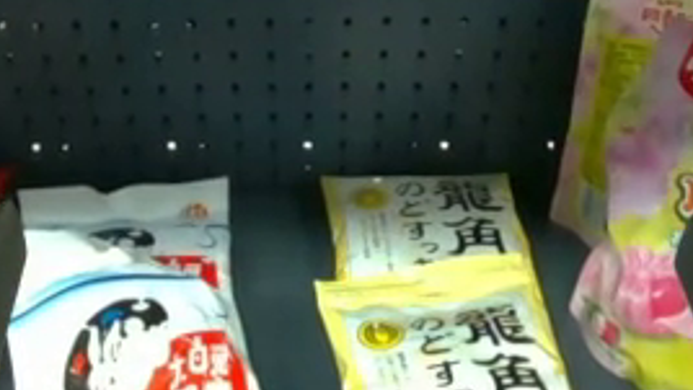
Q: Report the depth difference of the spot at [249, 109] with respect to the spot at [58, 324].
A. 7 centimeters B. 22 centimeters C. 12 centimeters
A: C
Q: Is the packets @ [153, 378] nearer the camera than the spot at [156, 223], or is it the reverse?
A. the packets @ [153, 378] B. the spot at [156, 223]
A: A
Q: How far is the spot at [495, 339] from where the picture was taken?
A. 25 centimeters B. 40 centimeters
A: B
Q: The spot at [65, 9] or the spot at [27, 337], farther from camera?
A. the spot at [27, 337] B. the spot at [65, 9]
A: B
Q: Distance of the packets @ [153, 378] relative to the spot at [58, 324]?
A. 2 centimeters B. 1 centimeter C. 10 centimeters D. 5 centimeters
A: D
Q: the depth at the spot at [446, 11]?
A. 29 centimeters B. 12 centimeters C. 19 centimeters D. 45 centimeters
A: D
